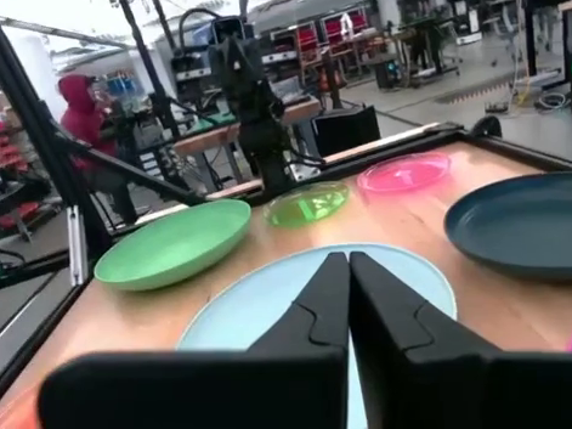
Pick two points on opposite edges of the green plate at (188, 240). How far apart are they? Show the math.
Real size ≈ 23.4 cm
Opposite edges: (99, 279), (249, 216)
Size in the image = √((249 − 99)² + (279 − 216)²) = 163 px
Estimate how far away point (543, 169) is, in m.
0.543
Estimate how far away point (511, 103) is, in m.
3.504
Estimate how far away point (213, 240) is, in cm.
64.6
